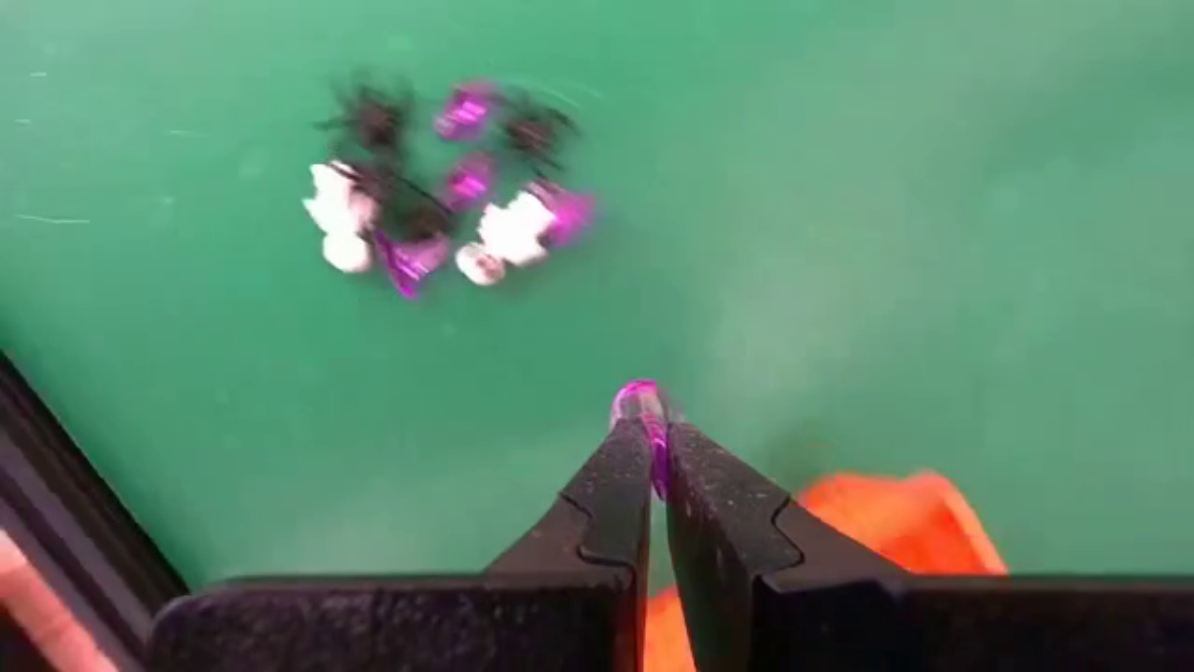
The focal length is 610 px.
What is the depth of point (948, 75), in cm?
22.3
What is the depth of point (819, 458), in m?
0.230
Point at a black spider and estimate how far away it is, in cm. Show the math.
Pixel: (536, 124)
Endpoints: (506, 119), (557, 143)
Size in pixels = √((557 - 506)² + (143 - 119)²) = 56 px
Physical size ≈ 1.9 cm
Distance from the camera = focal length · physical size / size in pixels = 610 · 1.9 / 56 = 20.7 cm
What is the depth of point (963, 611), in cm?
3.5
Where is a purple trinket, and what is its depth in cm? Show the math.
Pixel: (413, 258)
Endpoints: (408, 297), (412, 243)
Size in pixels = √((412 - 408)² + (297 - 243)²) = 54 px
Physical size ≈ 1.9 cm
Distance from the camera = focal length · physical size / size in pixels = 610 · 1.9 / 54 = 21.5 cm
